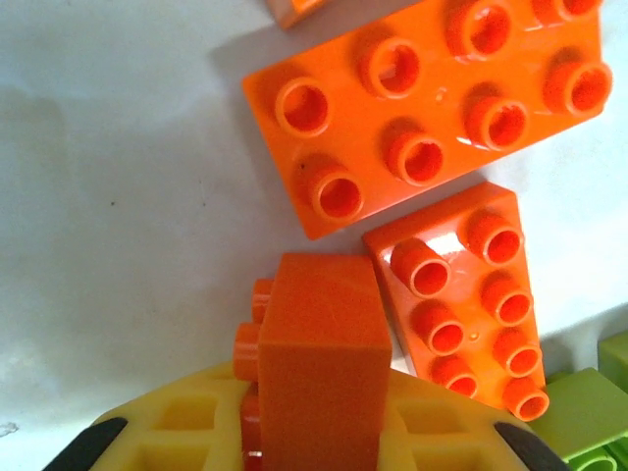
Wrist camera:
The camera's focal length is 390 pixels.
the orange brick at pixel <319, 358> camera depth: 5.7 centimetres
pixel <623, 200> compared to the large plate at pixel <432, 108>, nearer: The large plate at pixel <432, 108>
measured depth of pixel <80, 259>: 7.7 centimetres
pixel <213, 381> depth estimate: 7.8 centimetres
